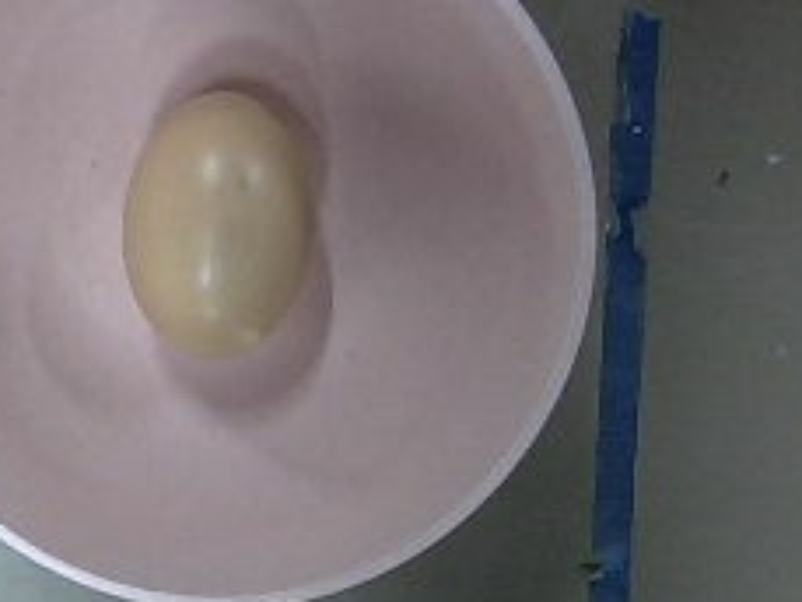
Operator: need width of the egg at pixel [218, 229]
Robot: 4.2 cm
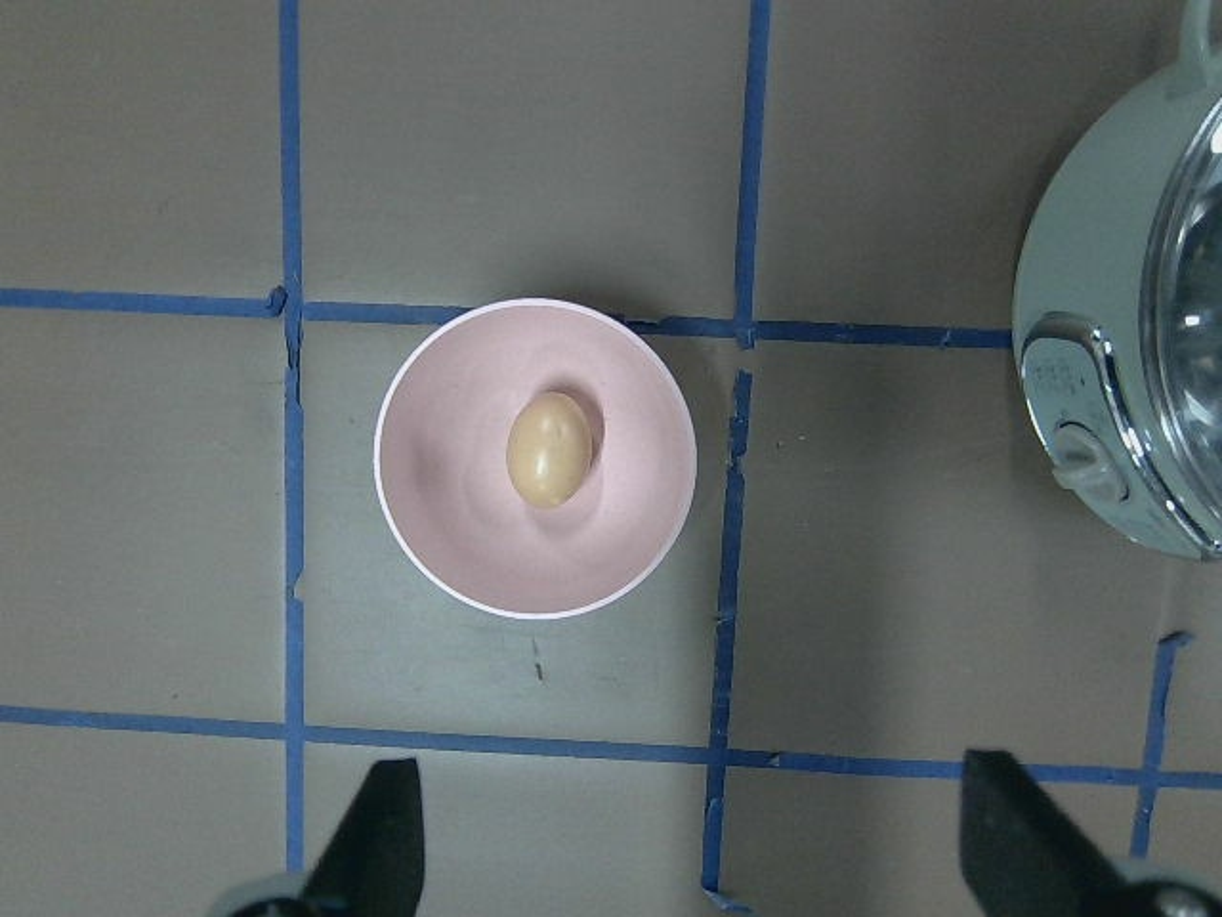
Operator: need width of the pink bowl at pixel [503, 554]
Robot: 14.8 cm
